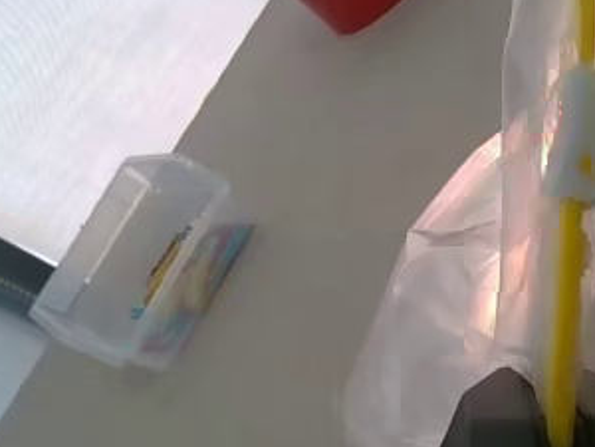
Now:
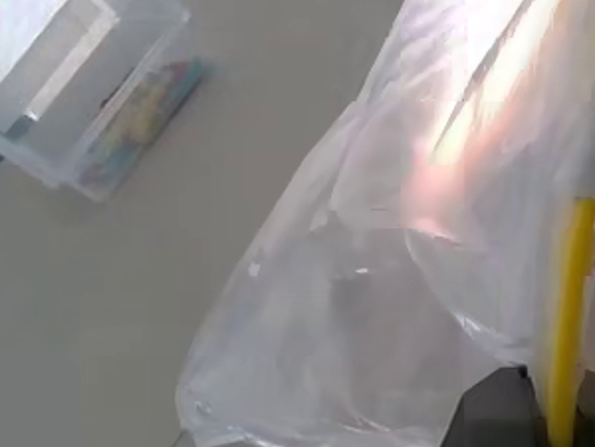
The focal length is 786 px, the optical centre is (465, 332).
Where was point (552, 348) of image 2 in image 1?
moved
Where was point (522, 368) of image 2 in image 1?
on the gripper
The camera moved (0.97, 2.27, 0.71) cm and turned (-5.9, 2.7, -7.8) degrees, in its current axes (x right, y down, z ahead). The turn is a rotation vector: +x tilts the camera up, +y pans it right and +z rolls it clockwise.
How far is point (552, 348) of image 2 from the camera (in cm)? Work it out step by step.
Match in image 1: it moved, so can't triangulate
Depth ~ 7.9 cm
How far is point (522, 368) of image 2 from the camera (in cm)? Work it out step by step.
Match in image 1: it moves with the camera, so can't triangulate
Depth ~ 8.5 cm
